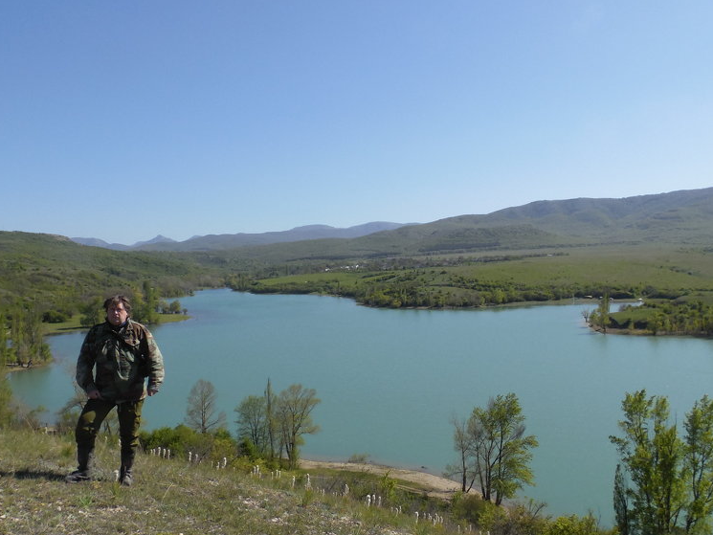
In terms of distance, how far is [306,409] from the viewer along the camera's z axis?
104 ft

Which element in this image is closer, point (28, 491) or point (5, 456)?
point (28, 491)

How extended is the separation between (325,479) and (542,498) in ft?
57.4

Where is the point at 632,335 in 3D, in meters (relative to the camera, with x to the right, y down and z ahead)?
(35.28, 8.65, 69.36)

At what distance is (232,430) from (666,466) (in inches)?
1005

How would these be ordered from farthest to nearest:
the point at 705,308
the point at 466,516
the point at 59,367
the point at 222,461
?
the point at 705,308, the point at 59,367, the point at 466,516, the point at 222,461

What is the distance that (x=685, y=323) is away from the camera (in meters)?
70.5

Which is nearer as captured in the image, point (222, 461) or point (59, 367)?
point (222, 461)

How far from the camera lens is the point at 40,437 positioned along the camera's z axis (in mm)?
7937

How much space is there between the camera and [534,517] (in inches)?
819

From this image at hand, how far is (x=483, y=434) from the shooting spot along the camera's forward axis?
85.4 feet

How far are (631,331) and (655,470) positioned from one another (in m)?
55.3

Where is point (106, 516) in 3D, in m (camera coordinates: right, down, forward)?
(-2.29, 2.28, 5.10)

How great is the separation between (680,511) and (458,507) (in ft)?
36.0

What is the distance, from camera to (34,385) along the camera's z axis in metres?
49.7

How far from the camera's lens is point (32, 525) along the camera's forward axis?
4.66m

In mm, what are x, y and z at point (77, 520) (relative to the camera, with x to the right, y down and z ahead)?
(-2465, 2227, 4905)

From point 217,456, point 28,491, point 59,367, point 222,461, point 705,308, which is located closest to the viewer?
point 28,491

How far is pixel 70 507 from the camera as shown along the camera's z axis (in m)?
5.13

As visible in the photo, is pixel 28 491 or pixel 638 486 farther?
pixel 638 486

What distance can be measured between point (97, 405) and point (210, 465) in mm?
2900

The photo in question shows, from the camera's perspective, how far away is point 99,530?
15.8ft

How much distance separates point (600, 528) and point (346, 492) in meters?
18.6
